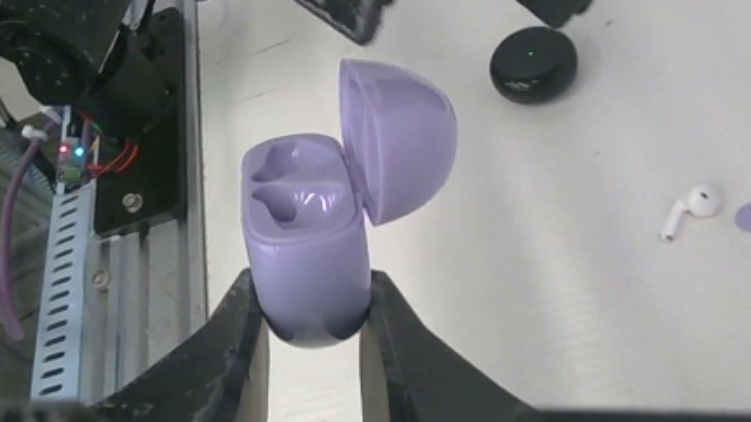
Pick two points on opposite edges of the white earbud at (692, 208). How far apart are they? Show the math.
Physical span ~ 2.8 cm
Edges: (664, 225), (716, 194)
Span in pixels = sqrt((716 - 664)**2 + (225 - 194)**2) = 61 px
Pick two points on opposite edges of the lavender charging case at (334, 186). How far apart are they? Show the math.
Physical span ~ 4.7 cm
Edges: (263, 308), (402, 71)
Span in pixels = sqrt((402 - 263)**2 + (308 - 71)**2) = 275 px
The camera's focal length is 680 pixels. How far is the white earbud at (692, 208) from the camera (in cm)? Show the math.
Distance from the camera = focal length * physical span / span in pixels = 680 * 2.8 / 61 = 31.2 cm
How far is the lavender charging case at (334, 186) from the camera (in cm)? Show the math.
Distance from the camera = focal length * physical span / span in pixels = 680 * 4.7 / 275 = 11.6 cm
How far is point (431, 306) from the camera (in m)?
0.357
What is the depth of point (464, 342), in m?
0.341
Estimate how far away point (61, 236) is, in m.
0.488
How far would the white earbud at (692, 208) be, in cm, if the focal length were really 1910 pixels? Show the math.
Distance from the camera = focal length * physical span / span in pixels = 1910 * 2.8 / 61 = 87.7 cm
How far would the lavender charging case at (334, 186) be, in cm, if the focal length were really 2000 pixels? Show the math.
Distance from the camera = focal length * physical span / span in pixels = 2000 * 4.7 / 275 = 34.2 cm
